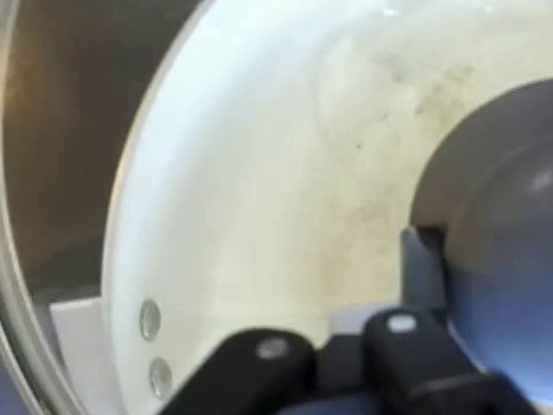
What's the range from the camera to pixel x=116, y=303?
0.22 m
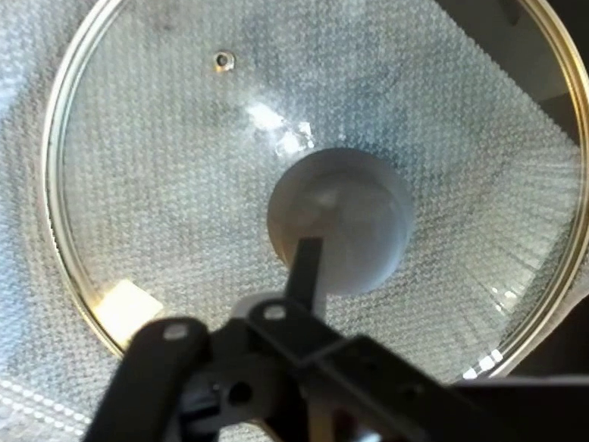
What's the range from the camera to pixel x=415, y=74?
0.26 m
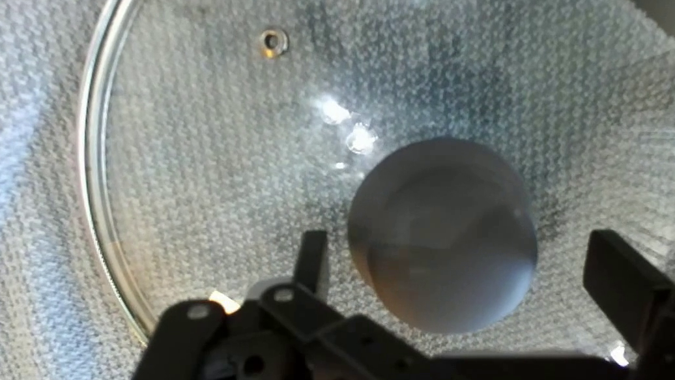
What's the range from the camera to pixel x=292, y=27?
0.18 m
